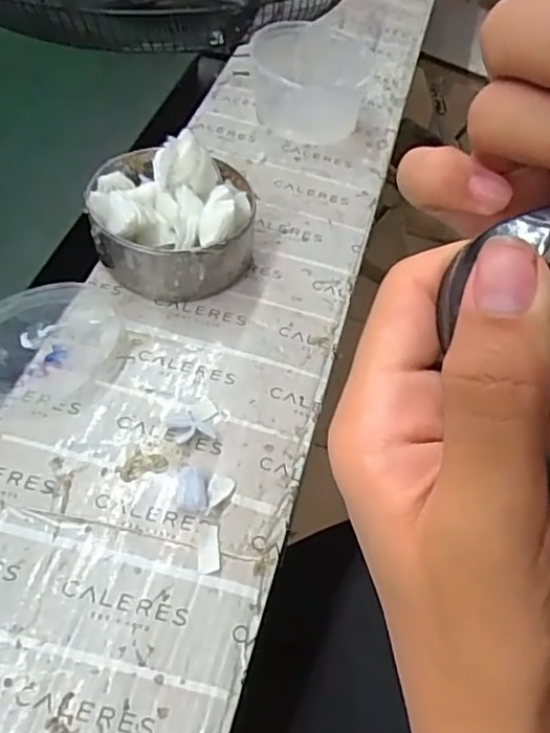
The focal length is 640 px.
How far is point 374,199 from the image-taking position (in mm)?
589

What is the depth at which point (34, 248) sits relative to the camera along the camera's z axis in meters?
0.55

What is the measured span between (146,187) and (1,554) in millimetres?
268

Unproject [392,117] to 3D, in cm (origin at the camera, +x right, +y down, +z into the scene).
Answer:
(12.6, -26.1, 67.8)

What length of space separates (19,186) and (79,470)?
31.3 cm

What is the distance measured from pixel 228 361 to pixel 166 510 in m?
0.12

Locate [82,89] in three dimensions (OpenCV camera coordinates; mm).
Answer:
(-198, -287, 701)

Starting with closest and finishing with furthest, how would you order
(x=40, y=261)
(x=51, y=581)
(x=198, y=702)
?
(x=198, y=702), (x=51, y=581), (x=40, y=261)

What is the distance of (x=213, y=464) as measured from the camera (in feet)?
1.34

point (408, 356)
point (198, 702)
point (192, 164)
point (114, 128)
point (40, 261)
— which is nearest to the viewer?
point (408, 356)

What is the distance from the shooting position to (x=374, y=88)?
69.6 cm

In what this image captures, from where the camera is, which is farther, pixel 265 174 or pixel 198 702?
pixel 265 174

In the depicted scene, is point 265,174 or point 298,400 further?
point 265,174

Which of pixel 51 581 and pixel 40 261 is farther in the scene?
pixel 40 261

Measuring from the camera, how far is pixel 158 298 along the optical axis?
0.49 m

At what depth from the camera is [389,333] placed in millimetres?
155

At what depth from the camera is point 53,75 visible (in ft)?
2.31

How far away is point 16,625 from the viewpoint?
13.43 inches

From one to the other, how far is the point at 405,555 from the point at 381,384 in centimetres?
4.0

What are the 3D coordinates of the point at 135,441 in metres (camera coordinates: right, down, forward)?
(-0.087, 0.049, 0.414)

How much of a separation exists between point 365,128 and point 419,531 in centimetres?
59.7

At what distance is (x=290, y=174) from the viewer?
602mm

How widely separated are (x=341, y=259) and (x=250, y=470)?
21.6 cm
